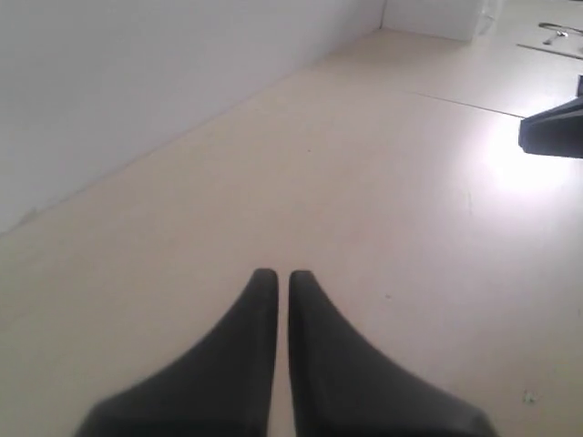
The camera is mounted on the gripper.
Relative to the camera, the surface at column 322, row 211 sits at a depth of 490 mm.
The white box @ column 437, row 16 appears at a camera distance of 1095 mm.
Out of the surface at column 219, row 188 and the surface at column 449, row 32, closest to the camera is the surface at column 219, row 188.
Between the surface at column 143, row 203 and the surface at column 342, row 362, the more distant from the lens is the surface at column 143, row 203.
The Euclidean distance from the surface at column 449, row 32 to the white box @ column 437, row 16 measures 47 mm.
